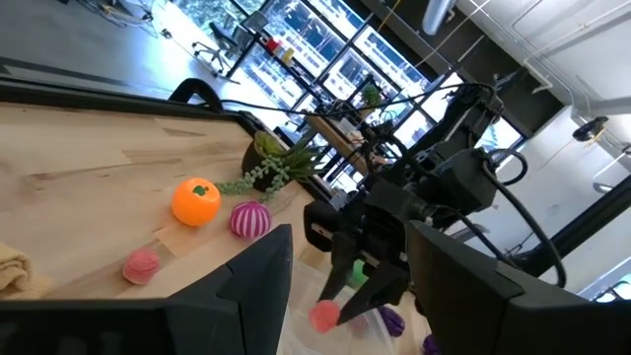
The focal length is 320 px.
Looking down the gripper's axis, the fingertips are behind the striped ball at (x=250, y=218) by 27 cm.
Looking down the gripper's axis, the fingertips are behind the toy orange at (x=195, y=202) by 22 cm.
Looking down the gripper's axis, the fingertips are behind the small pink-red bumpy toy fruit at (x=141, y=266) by 12 cm.
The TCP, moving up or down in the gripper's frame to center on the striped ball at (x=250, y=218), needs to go 13 cm down.
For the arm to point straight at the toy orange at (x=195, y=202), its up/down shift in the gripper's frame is 9 cm down.
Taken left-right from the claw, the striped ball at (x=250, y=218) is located 10 cm to the left.
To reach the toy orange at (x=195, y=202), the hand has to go left.
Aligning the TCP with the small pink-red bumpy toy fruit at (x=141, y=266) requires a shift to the left.
